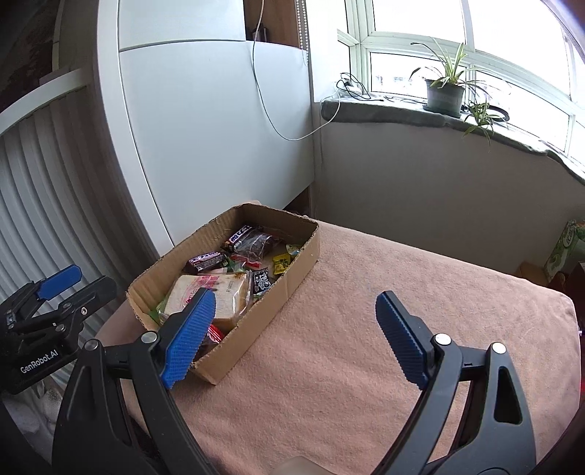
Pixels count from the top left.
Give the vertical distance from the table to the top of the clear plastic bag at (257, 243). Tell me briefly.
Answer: It reaches 1.3 inches.
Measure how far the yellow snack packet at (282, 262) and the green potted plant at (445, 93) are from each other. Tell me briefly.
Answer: I'd say 27.7 inches.
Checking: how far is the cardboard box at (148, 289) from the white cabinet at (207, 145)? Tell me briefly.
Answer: It's about 11.4 inches.
